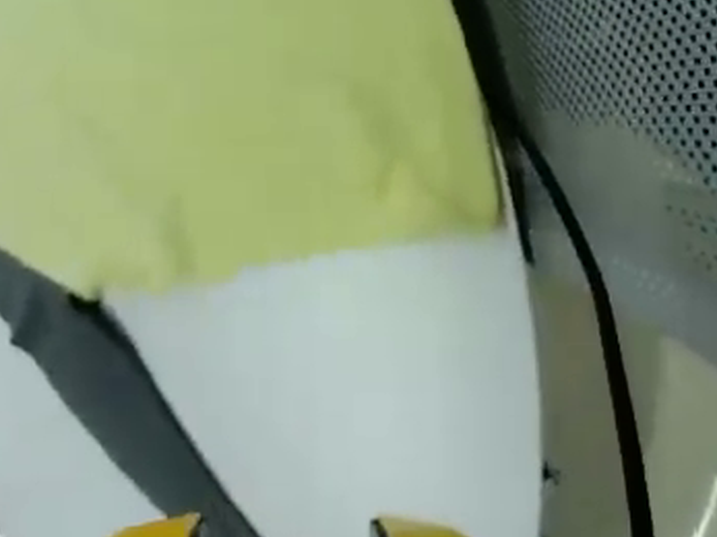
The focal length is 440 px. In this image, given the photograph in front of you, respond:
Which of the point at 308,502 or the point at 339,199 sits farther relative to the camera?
the point at 308,502

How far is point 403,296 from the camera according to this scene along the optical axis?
0.638 feet

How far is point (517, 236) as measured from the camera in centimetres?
17.2

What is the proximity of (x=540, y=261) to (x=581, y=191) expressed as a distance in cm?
3.5

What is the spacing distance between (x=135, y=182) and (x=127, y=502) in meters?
0.326

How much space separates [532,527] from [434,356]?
5.35 inches

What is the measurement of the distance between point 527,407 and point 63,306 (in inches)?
11.86

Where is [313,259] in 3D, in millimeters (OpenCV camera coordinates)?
(-21, -4, 200)

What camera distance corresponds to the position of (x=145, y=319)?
0.792 feet

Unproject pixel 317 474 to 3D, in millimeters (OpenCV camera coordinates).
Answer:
(-23, 126, 248)

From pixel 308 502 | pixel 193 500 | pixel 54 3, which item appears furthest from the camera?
pixel 193 500

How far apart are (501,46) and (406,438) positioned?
193 mm

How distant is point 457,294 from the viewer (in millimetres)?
187

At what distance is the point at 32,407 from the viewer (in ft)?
1.101

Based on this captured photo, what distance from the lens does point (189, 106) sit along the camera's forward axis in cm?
18.6

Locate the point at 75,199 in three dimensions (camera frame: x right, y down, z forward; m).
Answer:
(-0.165, -0.047, 0.220)

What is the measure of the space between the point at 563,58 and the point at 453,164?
6.5 centimetres

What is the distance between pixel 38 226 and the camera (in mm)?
238

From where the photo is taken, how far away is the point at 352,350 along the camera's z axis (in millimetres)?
211

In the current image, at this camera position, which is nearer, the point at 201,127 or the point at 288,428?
the point at 201,127

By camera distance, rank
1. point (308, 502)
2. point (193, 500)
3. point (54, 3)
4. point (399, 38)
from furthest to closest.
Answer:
point (193, 500) > point (308, 502) > point (54, 3) > point (399, 38)

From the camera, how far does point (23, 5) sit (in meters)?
0.182
